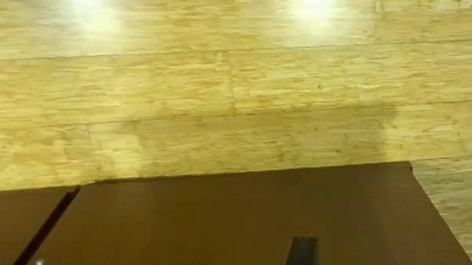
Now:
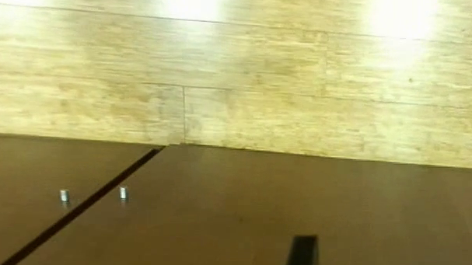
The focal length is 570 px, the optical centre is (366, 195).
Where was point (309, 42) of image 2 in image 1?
[211, 62]
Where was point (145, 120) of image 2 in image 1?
[53, 163]
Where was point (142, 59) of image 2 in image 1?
[38, 103]
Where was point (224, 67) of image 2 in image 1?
[127, 100]
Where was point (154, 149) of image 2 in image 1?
[68, 193]
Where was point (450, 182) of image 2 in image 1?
[372, 184]
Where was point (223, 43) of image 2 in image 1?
[121, 76]
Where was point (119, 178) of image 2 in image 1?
[35, 240]
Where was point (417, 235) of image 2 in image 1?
[342, 263]
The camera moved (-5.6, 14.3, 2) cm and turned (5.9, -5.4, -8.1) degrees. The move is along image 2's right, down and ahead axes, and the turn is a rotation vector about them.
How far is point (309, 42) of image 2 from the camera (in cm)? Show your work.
Same point in image 1: (211, 62)
Lens distortion: small
Without the rotation = (211, 62) rotated by (-5.9, 5.4, 8.1) degrees = (285, 109)
Parallax in y = 109 − 42 = 67 px
Pixels from centre = 109 − 195 = -86 px
Depth = (focal length × move down − pixels from centre × move ahead) ÷ parallax = (570 × 14.3 − (-86) × 2) ÷ 67 = (8151 − (-172)) ÷ 67 = 8323 ÷ 67 = 124.2 cm
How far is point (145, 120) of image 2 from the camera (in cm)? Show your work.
Same point in image 1: (53, 163)
Lens distortion: small
Without the rotation = (53, 163) rotated by (-5.9, 5.4, 8.1) degrees = (124, 184)
Parallax in y = 184 − 120 = 64 px
Pixels from centre = 184 − 195 = -11 px
Depth = (focal length × move down − pixels from centre × move ahead) ÷ parallax = (570 × 14.3 − (-11) × 2) ÷ 64 = (8151 − (-22)) ÷ 64 = 8173 ÷ 64 = 127.7 cm
